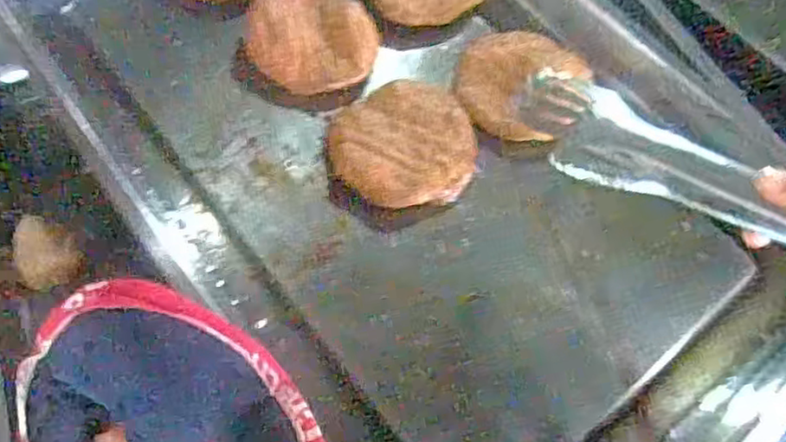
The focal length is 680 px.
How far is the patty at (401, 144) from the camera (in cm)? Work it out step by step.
Endpoints: (325, 144), (477, 144)
Actual span ~ 10.9 cm
Span in pixels = 477 - 325 = 152 px
Distance from the camera = focal length * actual span / span in pixels = 680 * 10.9 / 152 = 48.8 cm
